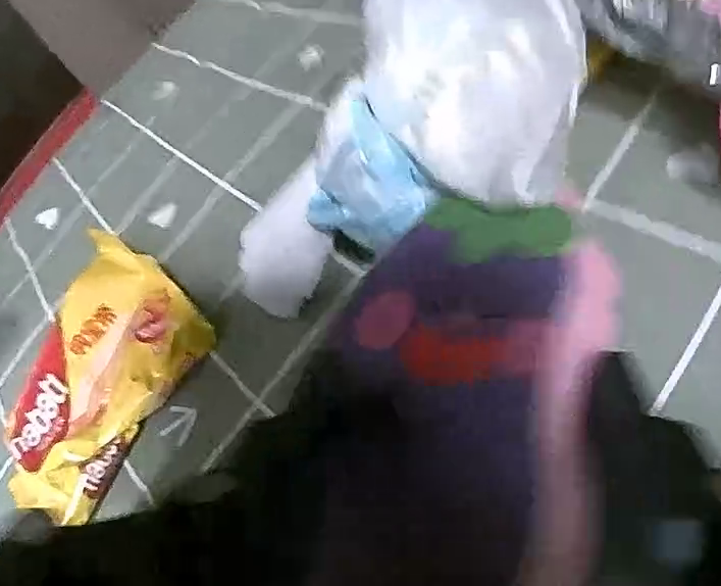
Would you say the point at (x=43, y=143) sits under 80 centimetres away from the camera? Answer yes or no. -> no
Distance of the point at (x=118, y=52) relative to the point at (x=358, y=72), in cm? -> 62.9 centimetres or so.
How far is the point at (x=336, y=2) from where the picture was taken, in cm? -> Roughly 29.3 centimetres from the viewpoint.
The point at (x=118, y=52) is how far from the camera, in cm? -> Roughly 74.2 centimetres.
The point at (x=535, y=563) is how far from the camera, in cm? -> Around 9.1 centimetres.
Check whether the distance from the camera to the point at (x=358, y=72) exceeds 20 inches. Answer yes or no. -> no
